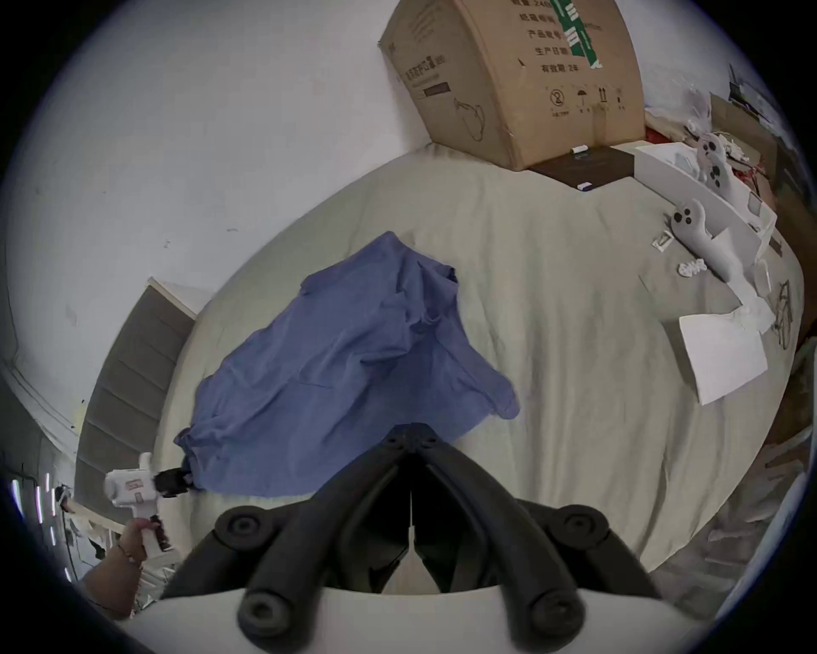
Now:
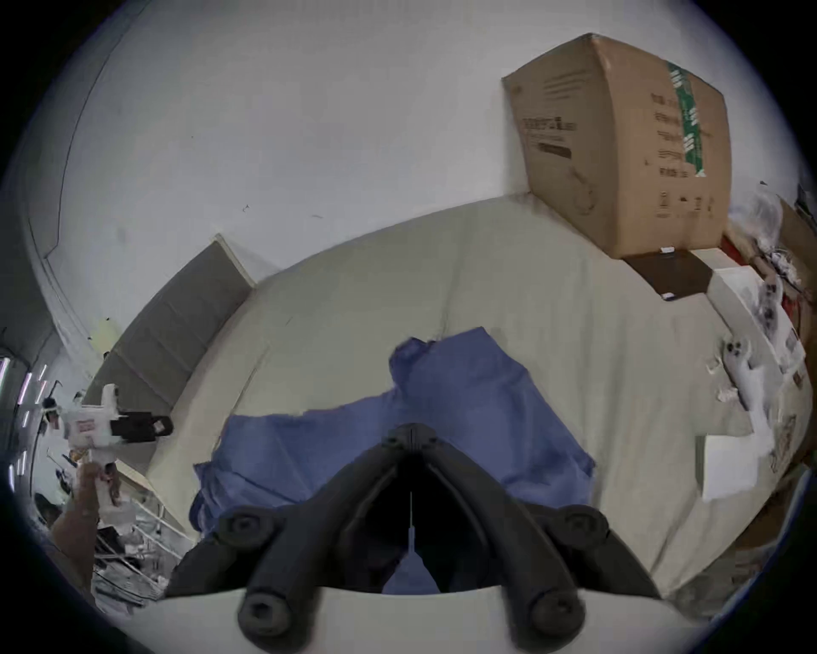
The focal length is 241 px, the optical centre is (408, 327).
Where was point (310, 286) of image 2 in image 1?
[237, 297]
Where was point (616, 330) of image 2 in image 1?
[525, 232]
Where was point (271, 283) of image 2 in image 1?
[208, 308]
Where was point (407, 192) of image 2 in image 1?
[309, 178]
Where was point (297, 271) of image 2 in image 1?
[228, 288]
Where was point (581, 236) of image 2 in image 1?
[481, 162]
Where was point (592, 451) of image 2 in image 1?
[516, 374]
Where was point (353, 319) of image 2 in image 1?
[268, 312]
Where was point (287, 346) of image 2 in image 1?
[221, 359]
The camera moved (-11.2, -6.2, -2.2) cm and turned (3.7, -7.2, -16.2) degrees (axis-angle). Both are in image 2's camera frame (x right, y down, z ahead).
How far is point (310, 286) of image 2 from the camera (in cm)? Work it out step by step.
Match in image 1: (237, 297)
Lens distortion: too large to triangulate
Estimated depth ≈ 81.2 cm
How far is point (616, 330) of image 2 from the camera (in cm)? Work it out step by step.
Match in image 1: (525, 232)
Lens distortion: too large to triangulate
Estimated depth ≈ 29.5 cm
